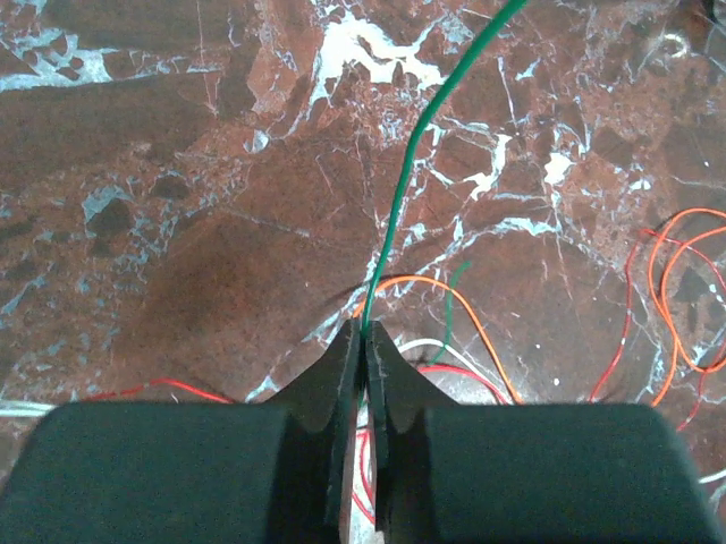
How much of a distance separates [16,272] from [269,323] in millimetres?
99

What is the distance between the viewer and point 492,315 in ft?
0.78

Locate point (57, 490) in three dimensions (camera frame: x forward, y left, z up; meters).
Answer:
(0.031, 0.021, -0.015)

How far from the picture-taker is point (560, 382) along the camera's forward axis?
0.825 feet

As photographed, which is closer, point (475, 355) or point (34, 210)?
point (34, 210)

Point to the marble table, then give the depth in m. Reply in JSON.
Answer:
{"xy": [170, 136], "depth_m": 0.186}

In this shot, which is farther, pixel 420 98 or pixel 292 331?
pixel 420 98

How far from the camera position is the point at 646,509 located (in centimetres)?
2.9

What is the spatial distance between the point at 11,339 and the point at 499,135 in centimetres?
24.1

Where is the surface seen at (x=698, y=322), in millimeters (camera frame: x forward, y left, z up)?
(288, -219, -32)

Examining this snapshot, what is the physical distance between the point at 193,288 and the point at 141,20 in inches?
4.46

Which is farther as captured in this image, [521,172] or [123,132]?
[521,172]

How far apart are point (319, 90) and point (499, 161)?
10.3 centimetres

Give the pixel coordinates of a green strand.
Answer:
(393,217)

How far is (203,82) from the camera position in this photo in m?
0.19

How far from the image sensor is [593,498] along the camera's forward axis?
3.0cm

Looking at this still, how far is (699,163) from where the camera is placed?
0.29 meters

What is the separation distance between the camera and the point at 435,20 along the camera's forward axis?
0.23m

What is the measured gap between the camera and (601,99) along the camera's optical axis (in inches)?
10.33
